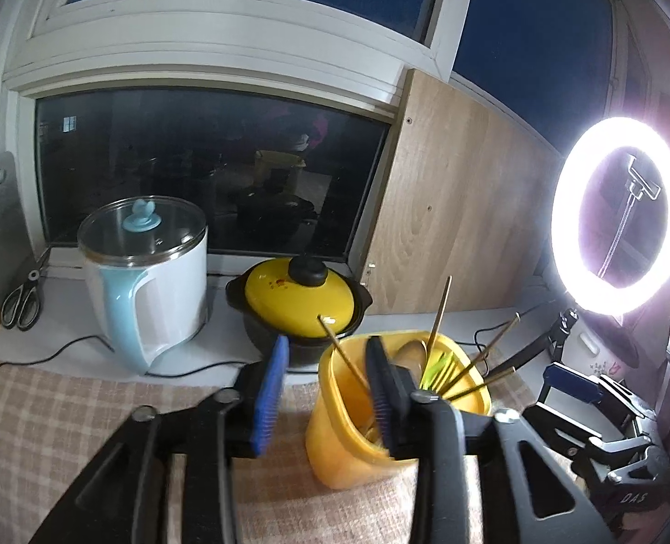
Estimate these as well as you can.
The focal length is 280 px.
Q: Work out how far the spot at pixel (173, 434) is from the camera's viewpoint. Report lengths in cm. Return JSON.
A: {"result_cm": 6.1}
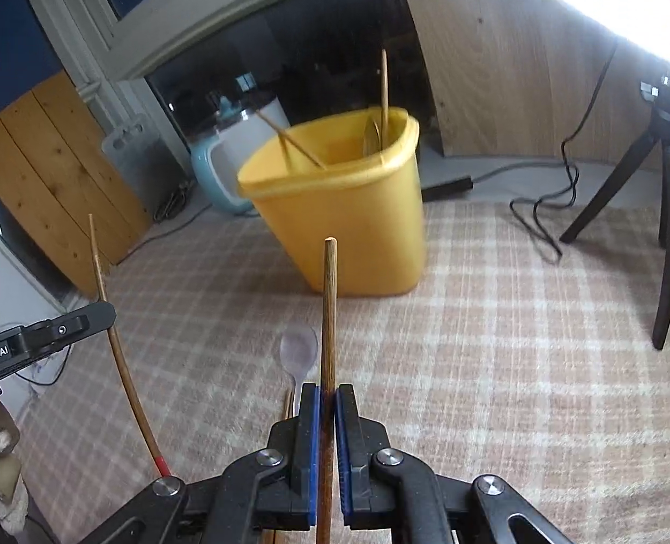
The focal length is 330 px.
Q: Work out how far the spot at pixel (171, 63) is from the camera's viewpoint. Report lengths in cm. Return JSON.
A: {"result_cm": 56.9}
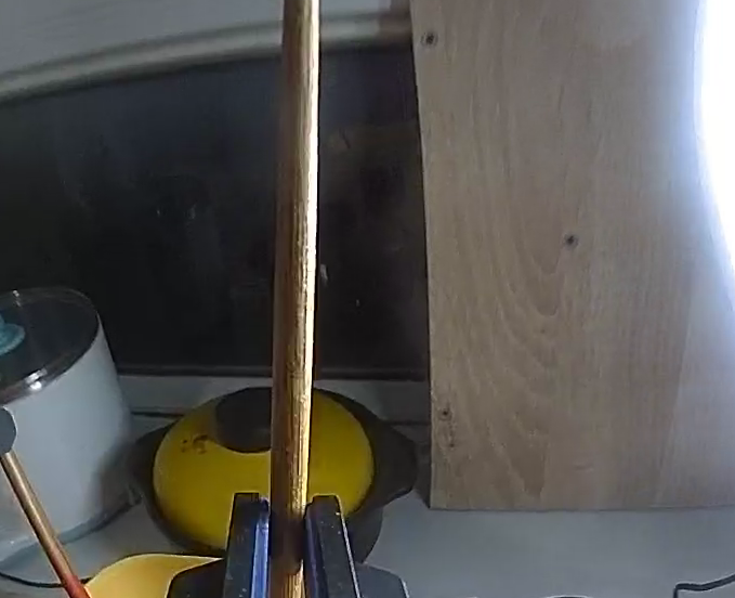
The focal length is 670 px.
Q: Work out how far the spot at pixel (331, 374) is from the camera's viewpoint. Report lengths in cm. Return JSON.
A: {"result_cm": 61.1}
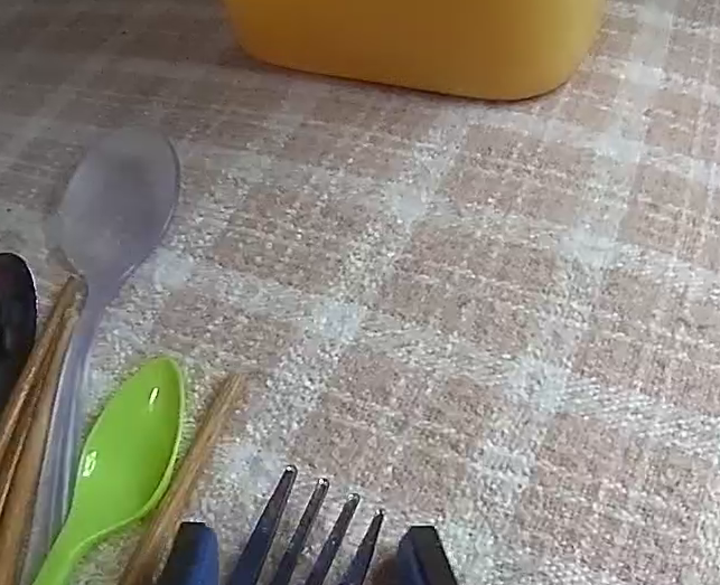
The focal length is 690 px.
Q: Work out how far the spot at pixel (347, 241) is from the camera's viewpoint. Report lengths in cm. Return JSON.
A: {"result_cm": 17.5}
